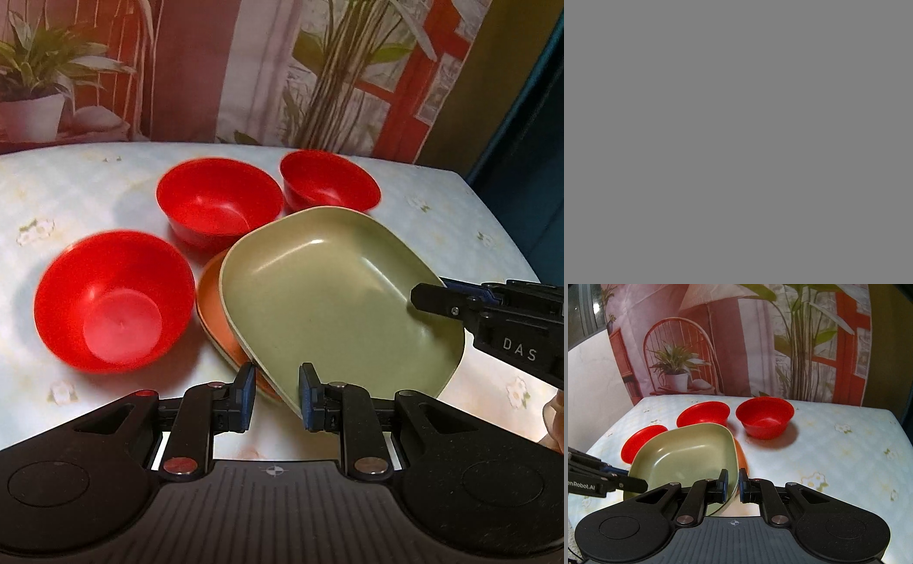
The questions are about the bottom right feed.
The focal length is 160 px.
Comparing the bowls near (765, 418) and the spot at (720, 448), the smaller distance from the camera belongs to the spot at (720, 448).
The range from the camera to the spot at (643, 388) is 80.2 centimetres.
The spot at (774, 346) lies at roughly 42.7 centimetres from the camera.
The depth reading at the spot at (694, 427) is 21.3 centimetres.
